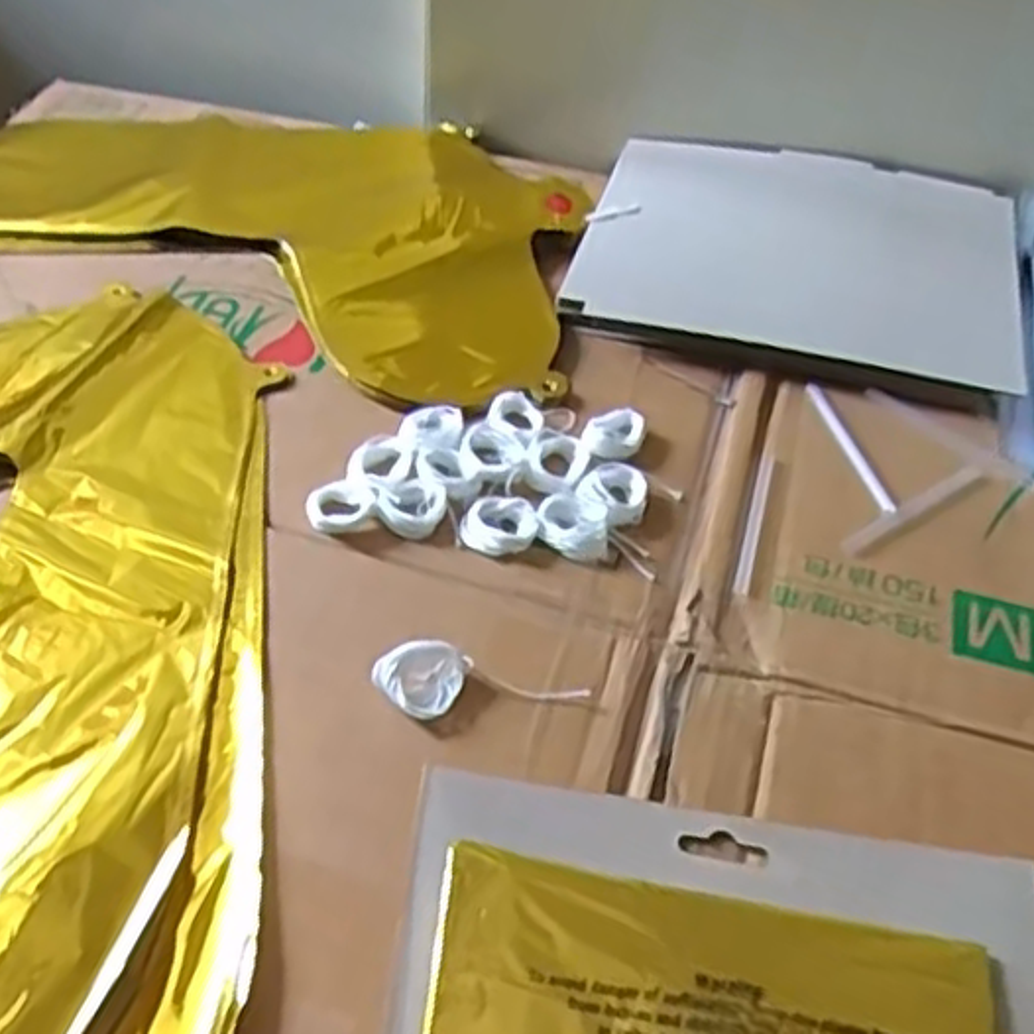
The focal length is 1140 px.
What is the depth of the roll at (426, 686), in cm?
40.6
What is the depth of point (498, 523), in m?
0.46
